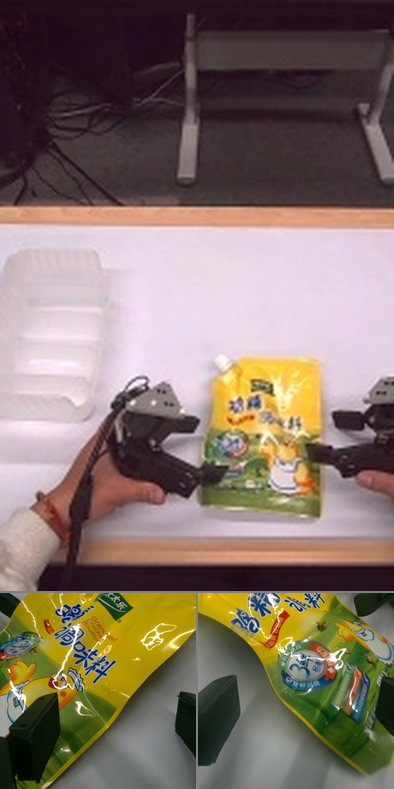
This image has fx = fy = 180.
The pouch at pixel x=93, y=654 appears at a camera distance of 121 mm.
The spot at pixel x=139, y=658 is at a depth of 106 mm.
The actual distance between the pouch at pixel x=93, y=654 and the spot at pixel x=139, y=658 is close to 32 mm.
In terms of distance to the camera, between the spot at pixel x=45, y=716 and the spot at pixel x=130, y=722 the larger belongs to the spot at pixel x=130, y=722.
